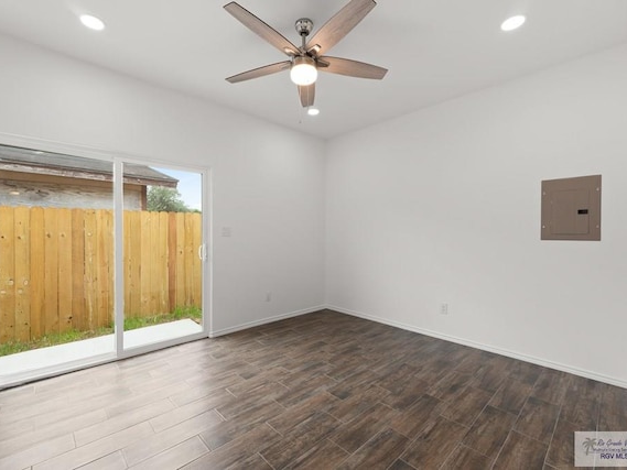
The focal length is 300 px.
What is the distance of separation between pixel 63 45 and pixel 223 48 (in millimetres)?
1379

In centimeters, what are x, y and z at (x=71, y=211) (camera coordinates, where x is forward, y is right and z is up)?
(308, -260, 25)

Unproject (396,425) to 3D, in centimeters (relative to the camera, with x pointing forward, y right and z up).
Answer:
(206, 57, -131)

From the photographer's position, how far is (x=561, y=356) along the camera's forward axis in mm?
2911

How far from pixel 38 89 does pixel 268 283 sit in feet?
10.4

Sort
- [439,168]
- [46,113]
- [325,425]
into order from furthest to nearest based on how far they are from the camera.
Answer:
[439,168] > [46,113] > [325,425]

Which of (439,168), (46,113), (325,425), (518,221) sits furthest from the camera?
(439,168)

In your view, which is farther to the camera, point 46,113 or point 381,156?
point 381,156

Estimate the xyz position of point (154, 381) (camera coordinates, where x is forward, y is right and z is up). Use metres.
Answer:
(2.59, -1.42, -1.30)

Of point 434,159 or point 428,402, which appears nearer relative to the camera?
point 428,402

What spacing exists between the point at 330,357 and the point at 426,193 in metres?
2.35

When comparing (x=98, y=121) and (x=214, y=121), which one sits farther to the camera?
(x=214, y=121)

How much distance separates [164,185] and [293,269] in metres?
2.18

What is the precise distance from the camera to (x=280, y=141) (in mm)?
4434

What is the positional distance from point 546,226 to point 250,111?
11.9 ft

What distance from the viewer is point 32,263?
294cm

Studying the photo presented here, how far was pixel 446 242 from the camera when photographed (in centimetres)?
367

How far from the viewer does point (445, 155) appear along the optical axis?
368 cm

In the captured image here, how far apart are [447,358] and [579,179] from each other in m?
2.11

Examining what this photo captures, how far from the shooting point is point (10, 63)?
2364 millimetres

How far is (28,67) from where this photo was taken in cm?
244

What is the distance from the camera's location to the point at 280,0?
204cm

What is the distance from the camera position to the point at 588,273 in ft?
9.07
